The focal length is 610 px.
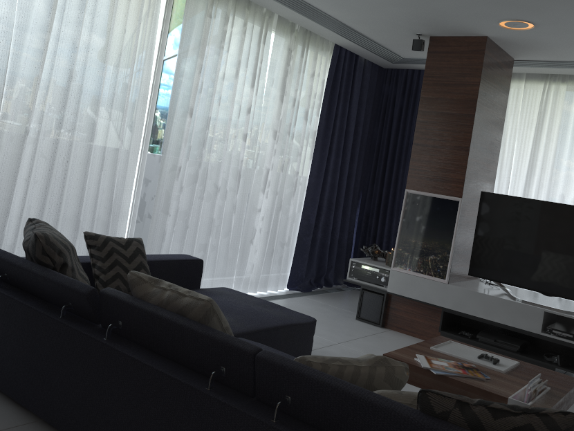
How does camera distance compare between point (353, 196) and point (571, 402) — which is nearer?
point (571, 402)

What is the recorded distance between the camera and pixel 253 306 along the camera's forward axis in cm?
394

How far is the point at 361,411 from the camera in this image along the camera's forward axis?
71.4 inches

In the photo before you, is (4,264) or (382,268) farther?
(382,268)

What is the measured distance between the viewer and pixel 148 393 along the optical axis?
221cm

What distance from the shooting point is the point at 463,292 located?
196 inches

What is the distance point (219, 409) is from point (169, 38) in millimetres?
3416

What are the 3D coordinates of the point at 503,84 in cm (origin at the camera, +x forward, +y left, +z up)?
(545, -193, 118)

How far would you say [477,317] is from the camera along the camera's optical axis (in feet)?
16.1

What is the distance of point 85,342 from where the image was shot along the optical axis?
2429mm

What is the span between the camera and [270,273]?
5964 mm

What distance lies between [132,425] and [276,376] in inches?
24.8

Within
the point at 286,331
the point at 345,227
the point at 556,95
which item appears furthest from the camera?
the point at 345,227

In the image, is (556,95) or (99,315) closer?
(99,315)

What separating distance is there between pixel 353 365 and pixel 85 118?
2779 millimetres

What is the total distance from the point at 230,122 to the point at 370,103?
2420 mm

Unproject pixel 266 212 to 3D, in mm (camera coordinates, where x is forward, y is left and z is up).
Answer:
(5794, 194, 29)

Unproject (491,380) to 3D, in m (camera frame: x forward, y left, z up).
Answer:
(3.15, -1.00, -0.81)

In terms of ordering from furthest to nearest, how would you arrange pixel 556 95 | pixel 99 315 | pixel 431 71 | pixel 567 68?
1. pixel 556 95
2. pixel 567 68
3. pixel 431 71
4. pixel 99 315

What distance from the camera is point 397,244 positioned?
5.32 meters

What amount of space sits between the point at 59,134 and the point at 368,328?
2.96 metres

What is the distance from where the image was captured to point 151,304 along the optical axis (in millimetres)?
2381

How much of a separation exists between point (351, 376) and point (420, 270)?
3296mm
